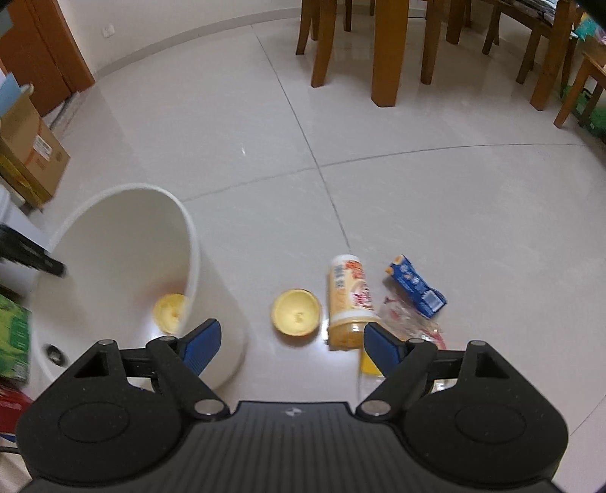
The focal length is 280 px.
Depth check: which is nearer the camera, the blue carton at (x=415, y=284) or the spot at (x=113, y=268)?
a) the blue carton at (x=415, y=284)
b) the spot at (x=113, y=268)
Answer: b)
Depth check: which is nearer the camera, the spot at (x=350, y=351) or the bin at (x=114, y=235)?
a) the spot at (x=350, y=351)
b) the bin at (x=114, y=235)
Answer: b)
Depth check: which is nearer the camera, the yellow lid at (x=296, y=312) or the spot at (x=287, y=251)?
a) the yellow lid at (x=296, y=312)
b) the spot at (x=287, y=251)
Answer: a)
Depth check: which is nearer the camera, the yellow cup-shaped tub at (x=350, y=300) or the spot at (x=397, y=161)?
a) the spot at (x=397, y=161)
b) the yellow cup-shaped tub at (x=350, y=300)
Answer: b)
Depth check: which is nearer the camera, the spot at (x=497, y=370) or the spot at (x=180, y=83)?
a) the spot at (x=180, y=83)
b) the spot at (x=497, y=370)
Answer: b)
